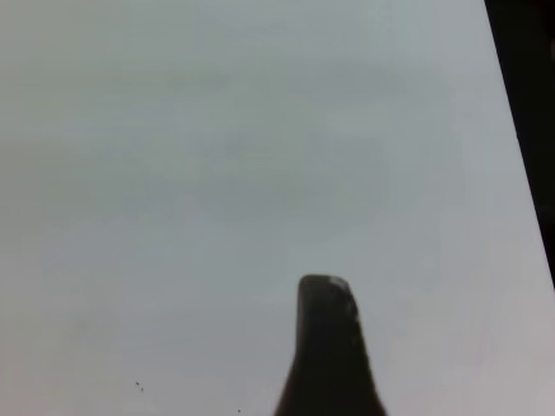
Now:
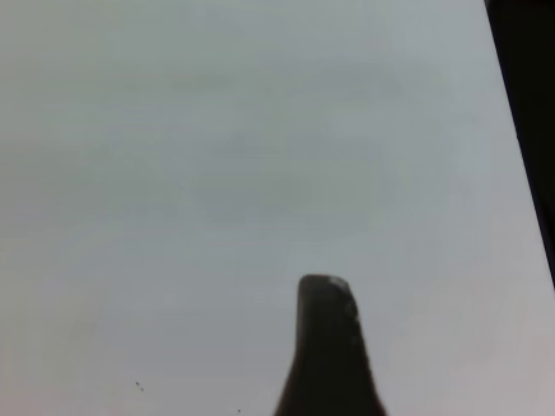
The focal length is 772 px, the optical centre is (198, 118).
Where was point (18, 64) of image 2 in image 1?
[18, 64]
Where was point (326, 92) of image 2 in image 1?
[326, 92]
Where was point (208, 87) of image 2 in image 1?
[208, 87]
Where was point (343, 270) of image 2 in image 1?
[342, 270]
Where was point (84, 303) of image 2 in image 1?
[85, 304]
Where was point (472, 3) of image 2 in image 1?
[472, 3]
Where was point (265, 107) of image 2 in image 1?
[265, 108]
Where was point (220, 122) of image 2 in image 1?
[220, 123]
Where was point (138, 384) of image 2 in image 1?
[138, 385]
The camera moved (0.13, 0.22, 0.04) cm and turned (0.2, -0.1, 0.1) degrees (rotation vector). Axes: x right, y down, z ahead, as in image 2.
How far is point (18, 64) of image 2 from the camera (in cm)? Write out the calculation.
In image 1: (18, 64)
Lens distortion: small
With the camera's turn undone = (18, 64) rotated by (-0.2, 0.1, -0.1) degrees = (19, 67)
Parallax in y = 67 - 64 = 3 px, too small to triangulate
Depth: about 53.7 cm
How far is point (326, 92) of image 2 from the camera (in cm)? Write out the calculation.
In image 1: (326, 92)
Lens distortion: small
With the camera's turn undone = (326, 92) rotated by (-0.2, 0.1, -0.1) degrees = (327, 94)
Parallax in y = 94 - 92 = 2 px, too small to triangulate
Depth: about 53.3 cm
